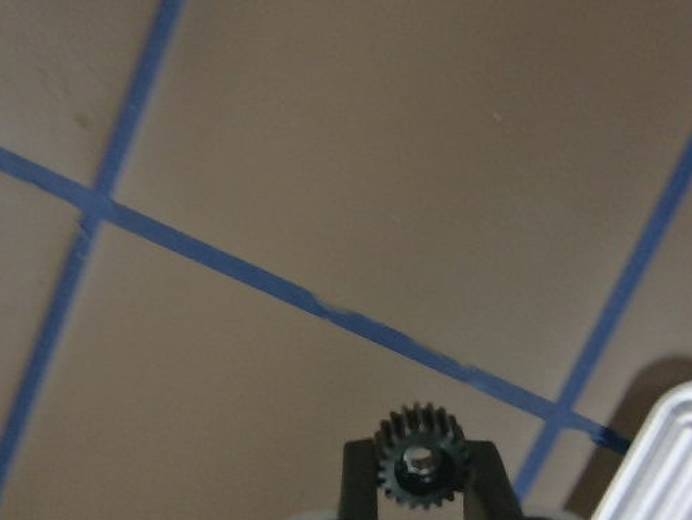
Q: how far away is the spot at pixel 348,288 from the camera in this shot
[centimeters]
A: 30.4
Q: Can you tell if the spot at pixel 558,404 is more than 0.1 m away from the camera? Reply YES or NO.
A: YES
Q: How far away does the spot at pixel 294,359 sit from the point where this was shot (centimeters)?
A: 31.2
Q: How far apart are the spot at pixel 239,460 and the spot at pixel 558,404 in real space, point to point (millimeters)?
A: 162
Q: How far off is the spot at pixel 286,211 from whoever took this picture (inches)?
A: 11.7
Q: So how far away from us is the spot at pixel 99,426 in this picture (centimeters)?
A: 32.4
